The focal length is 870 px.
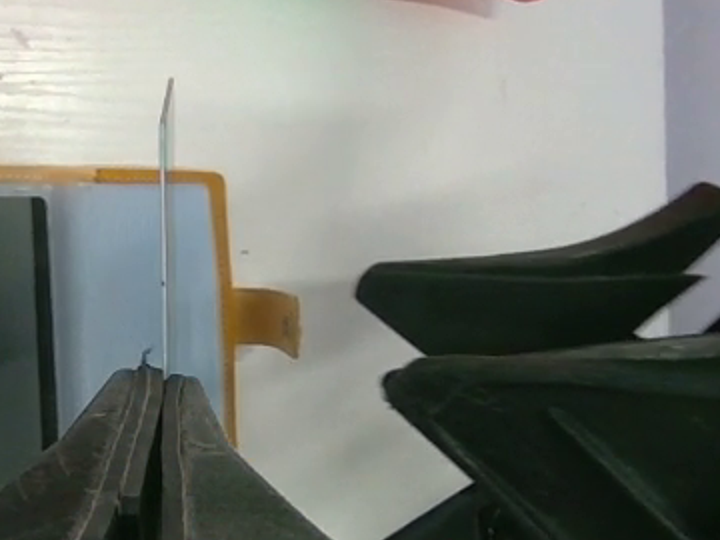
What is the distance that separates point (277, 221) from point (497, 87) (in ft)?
0.69

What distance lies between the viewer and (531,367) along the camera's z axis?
207 millimetres

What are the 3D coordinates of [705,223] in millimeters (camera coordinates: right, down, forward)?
(103, -14, 291)

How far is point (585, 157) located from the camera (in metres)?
0.62

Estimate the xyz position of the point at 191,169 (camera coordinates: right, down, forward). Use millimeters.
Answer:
(-60, -36, 300)

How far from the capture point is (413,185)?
1.413 ft

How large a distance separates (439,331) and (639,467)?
8.8cm

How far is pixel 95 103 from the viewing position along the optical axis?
0.866 ft

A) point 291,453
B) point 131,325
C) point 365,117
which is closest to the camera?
point 131,325

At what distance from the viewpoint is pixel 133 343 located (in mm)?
267

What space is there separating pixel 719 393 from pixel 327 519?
0.21 metres

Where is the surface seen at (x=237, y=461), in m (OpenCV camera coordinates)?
(-0.014, 0.022, 0.099)

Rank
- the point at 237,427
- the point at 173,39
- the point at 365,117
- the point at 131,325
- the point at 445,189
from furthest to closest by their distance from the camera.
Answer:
the point at 445,189, the point at 365,117, the point at 237,427, the point at 173,39, the point at 131,325

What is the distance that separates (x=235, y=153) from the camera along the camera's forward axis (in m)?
0.32

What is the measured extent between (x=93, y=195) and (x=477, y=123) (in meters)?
0.28

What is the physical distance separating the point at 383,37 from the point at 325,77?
0.05 meters

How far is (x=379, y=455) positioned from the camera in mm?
409

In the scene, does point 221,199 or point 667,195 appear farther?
point 667,195

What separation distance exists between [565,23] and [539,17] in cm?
3.9

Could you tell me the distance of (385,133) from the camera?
409 mm

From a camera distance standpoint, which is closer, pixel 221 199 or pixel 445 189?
pixel 221 199

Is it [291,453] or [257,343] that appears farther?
[291,453]

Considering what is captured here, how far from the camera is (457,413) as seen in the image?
0.684ft
